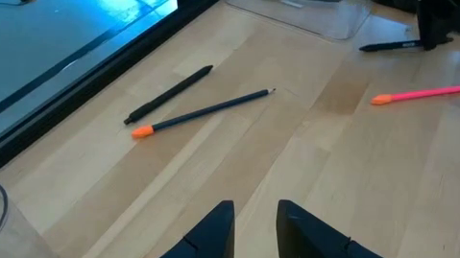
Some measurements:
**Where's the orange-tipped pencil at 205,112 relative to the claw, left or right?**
Left, judging by the image.

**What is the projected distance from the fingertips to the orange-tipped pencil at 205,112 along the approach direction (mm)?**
Estimated 278 mm.

